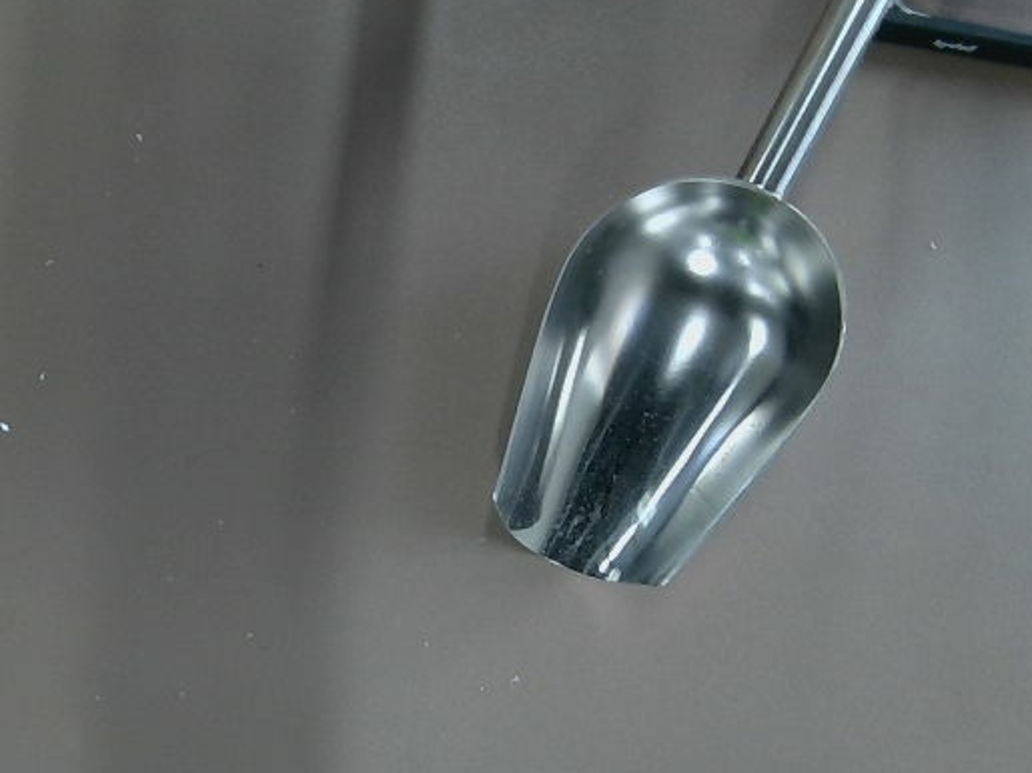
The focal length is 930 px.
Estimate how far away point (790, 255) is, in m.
0.309
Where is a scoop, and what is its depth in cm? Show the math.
Pixel: (674, 405)
Edges: (634, 196), (843, 335)
Size in pixels = √((843 - 634)² + (335 - 196)²) = 251 px
Real size ≈ 8.3 cm
Depth = focal length · real size / size in pixels = 930 · 8.3 / 251 = 30.8 cm
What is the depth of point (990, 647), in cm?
35.2
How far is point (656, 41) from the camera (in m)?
0.344
